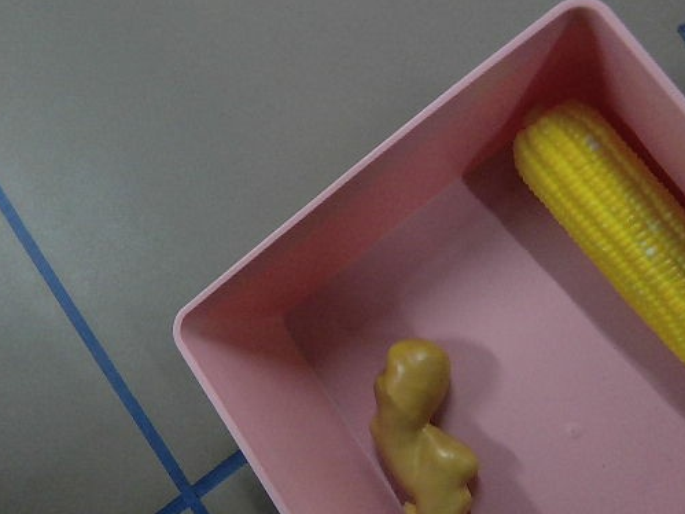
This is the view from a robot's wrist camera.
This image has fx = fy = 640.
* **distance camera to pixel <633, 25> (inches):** 13
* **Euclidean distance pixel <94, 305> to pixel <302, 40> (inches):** 9
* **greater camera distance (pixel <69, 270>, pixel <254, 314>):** pixel <69, 270>
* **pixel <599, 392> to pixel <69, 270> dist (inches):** 14
